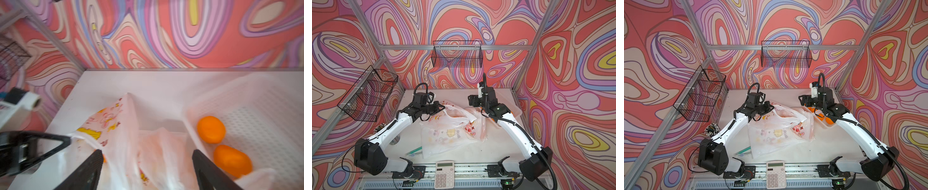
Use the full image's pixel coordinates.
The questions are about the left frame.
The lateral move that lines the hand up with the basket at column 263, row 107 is 0.34 m right.
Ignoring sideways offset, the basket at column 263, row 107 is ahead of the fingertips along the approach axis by 0.20 m.
